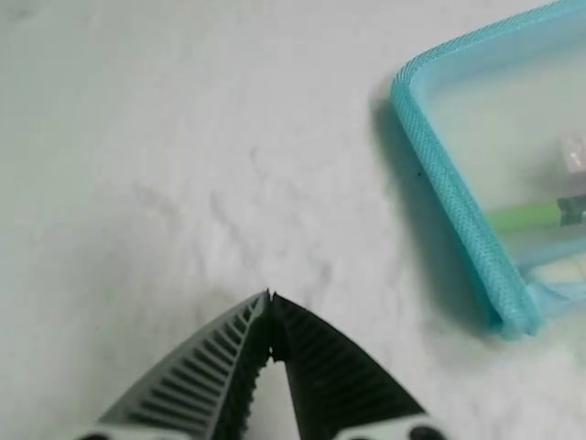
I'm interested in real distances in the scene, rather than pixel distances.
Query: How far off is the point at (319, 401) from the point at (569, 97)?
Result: Just about 0.150 m.
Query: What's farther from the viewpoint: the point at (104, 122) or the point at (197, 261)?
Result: The point at (104, 122) is further away.
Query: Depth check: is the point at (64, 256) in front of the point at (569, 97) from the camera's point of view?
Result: No
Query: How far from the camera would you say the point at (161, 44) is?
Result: That's 0.231 m.
